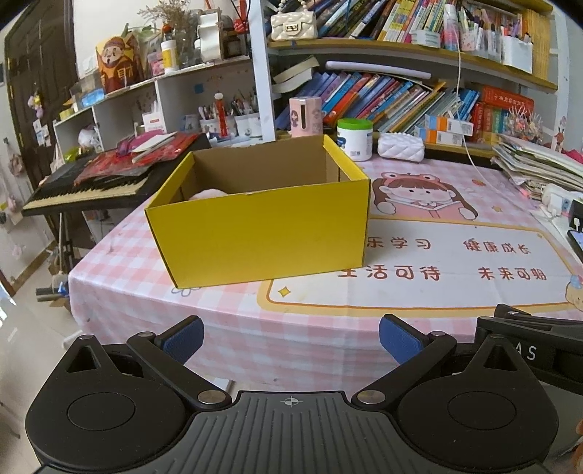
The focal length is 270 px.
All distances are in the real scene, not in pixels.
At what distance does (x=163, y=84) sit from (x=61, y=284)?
118.0cm

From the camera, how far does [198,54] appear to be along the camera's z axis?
2.376 feet

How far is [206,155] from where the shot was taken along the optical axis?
1.420 ft

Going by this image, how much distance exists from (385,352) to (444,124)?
694 mm

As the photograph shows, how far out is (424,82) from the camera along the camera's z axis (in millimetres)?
638

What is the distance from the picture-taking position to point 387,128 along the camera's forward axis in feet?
2.427

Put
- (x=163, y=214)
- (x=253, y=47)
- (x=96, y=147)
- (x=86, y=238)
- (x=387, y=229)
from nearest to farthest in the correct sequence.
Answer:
(x=163, y=214)
(x=387, y=229)
(x=253, y=47)
(x=96, y=147)
(x=86, y=238)

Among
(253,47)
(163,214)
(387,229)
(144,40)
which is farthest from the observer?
(144,40)

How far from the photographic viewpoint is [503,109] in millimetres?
621

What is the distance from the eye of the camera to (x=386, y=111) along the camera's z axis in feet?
2.337

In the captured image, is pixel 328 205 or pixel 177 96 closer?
pixel 328 205

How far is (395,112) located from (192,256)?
28.64 inches

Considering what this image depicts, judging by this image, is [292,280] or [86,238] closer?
[292,280]

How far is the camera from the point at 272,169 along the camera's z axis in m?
0.462

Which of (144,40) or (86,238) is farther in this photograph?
(86,238)

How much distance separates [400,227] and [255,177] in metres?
0.261

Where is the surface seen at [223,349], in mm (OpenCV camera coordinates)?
(-93, 131, 340)

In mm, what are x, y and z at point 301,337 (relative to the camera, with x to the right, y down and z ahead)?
(9, 93, 286)

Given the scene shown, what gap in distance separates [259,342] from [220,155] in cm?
31.3

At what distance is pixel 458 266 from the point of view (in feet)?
1.065

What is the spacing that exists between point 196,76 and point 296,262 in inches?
41.53

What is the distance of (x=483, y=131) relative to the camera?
2.252 feet

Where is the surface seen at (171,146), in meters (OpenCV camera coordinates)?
(-0.369, -0.319, 0.722)
